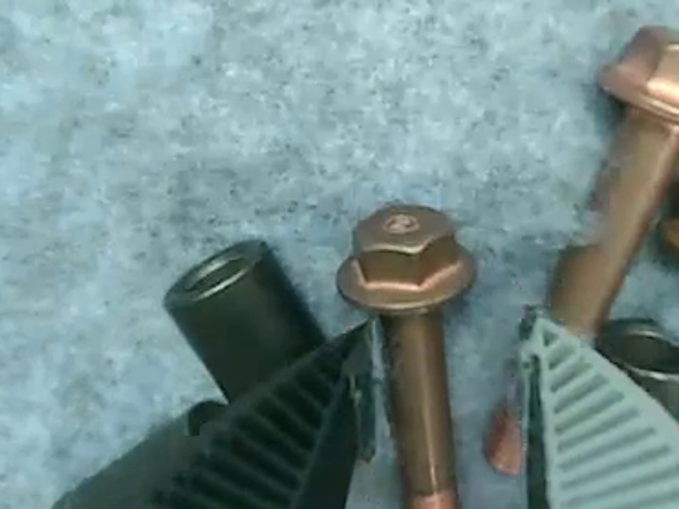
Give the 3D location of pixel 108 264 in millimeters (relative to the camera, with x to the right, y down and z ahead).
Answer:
(-37, 2, 136)

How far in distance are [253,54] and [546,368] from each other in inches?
2.42

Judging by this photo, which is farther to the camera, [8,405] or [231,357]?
[8,405]

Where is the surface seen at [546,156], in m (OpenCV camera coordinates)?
(0.031, -0.015, 0.122)

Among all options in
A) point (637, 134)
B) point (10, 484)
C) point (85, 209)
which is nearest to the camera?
point (637, 134)

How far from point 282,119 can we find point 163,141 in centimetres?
1.9

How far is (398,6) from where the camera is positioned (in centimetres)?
11.7

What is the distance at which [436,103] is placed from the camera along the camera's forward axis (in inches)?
4.77

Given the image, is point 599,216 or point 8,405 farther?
point 8,405

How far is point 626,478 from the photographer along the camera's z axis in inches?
3.47

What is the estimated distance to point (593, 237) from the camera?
11.7 cm

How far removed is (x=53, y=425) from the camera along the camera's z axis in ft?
0.489

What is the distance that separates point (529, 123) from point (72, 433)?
0.309ft

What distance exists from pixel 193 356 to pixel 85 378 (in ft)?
0.063

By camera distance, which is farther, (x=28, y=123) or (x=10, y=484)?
(x=10, y=484)

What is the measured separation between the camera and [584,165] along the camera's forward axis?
12.2 cm

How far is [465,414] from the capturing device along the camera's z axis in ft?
0.459

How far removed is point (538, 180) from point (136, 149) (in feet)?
0.202

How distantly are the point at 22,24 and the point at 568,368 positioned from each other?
0.092 m

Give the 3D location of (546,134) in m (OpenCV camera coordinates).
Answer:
(0.031, -0.018, 0.121)

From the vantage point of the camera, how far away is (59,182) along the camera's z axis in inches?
5.19

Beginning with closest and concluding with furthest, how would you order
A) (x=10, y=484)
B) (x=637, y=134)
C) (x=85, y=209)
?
(x=637, y=134), (x=85, y=209), (x=10, y=484)

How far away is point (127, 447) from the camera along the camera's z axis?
149mm
